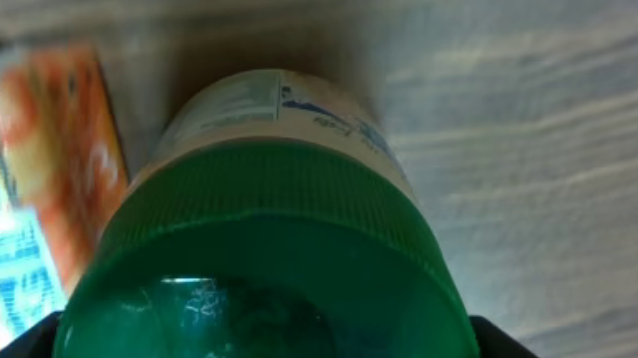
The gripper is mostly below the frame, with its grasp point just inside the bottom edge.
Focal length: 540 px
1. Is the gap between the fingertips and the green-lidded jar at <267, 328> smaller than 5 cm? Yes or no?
Yes
